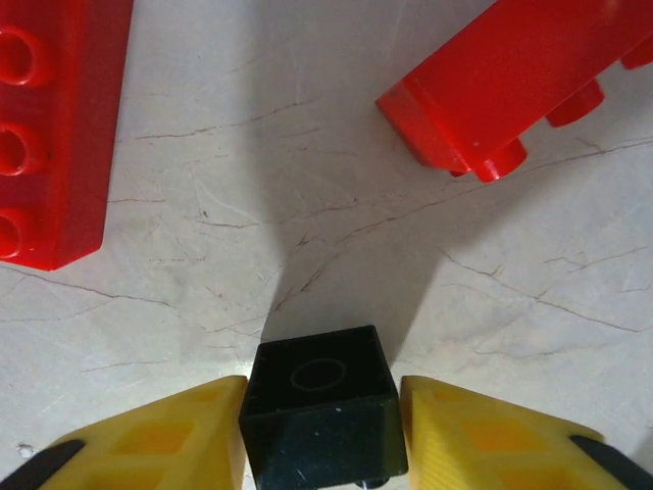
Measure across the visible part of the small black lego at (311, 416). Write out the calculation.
True span: about 3.1 cm
Edge pixels: (241, 428), (398, 402)
Apparent span = sqrt((398 - 241)^2 + (428 - 402)^2) = 159 px
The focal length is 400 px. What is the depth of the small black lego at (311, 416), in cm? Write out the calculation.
Distance = focal length * true span / apparent span = 400 * 3.1 / 159 = 7.8 cm
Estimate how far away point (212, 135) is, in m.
0.094
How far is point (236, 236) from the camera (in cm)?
10.0
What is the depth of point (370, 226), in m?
0.100
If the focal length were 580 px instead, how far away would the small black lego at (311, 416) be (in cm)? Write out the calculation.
Distance = focal length * true span / apparent span = 580 * 3.1 / 159 = 11.3 cm
